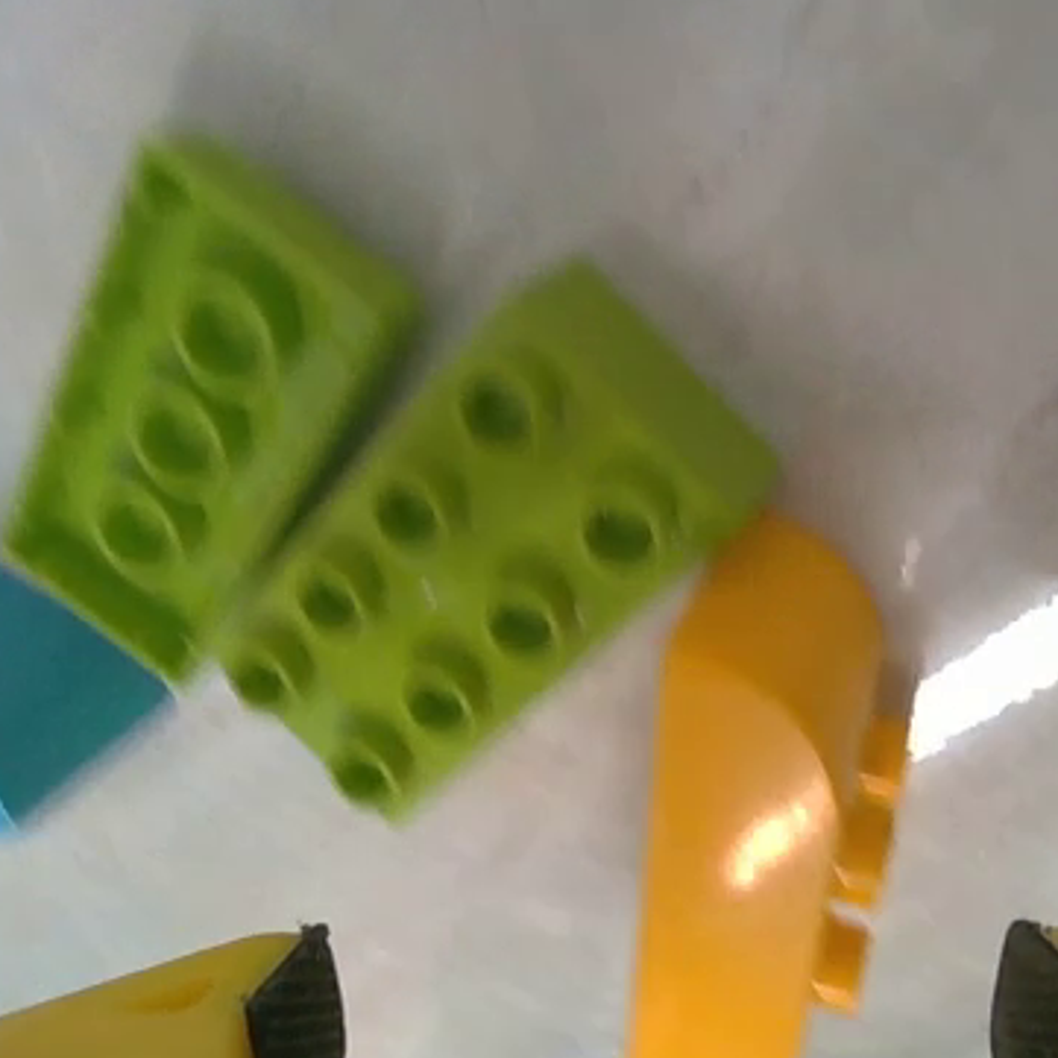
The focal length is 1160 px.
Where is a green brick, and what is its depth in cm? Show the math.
Pixel: (499, 567)
Opposite edges: (375, 438), (589, 652)
Size in the image = √((589 − 375)² + (652 − 438)²) = 303 px
Actual size ≈ 3.1 cm
Depth = focal length × actual size ÷ size in the image = 1160 × 3.1 ÷ 303 = 11.9 cm
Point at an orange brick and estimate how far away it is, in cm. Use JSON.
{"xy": [754, 819], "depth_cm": 10.8}
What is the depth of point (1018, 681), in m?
0.13
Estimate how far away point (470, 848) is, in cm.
16.6
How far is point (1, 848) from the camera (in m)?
0.20
